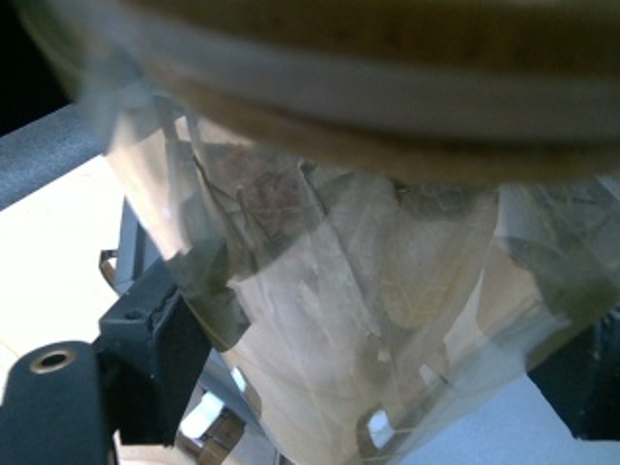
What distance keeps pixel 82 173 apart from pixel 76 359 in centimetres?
48.3

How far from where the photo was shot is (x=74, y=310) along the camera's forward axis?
37.1cm

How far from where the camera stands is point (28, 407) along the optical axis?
5.7 cm

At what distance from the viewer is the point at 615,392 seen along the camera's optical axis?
7.4 cm

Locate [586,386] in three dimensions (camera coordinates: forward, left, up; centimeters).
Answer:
(7.6, -5.0, -2.8)

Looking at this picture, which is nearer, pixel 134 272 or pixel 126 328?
pixel 126 328

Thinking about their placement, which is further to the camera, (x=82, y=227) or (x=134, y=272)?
(x=82, y=227)

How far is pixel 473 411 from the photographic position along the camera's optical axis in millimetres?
208

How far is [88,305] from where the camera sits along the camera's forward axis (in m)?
0.38

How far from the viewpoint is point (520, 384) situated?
0.722 ft

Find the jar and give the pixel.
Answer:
(372, 262)

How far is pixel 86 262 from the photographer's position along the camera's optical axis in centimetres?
40.5

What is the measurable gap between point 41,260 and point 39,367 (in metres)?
0.40

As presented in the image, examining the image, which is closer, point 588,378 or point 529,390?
point 588,378

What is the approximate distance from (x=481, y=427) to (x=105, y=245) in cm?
36.9

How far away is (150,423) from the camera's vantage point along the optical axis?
75 mm

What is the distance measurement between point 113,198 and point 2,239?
0.11 metres

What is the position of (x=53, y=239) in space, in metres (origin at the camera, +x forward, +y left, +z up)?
(0.421, 0.255, -0.007)
